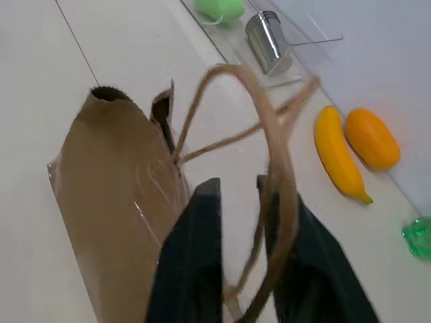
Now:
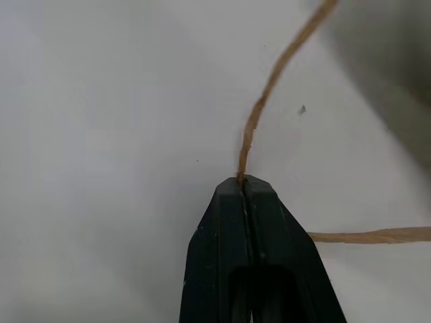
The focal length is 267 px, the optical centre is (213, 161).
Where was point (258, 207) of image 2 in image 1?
on the gripper
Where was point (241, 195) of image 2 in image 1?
on the gripper
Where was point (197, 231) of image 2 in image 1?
on the gripper
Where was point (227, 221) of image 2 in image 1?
on the gripper
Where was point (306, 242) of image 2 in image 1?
on the gripper
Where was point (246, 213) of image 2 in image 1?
on the gripper
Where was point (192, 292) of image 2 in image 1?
on the gripper
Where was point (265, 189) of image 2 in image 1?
on the gripper
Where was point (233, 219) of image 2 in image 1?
on the gripper
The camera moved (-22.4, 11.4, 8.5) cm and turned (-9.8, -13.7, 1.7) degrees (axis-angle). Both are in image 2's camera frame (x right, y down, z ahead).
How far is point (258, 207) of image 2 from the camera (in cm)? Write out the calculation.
Same point in image 1: it moves with the camera, so can't triangulate
Depth by eye: about 6.9 cm
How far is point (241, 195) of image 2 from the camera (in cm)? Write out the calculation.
Same point in image 1: it moves with the camera, so can't triangulate
Depth by eye: about 7.5 cm
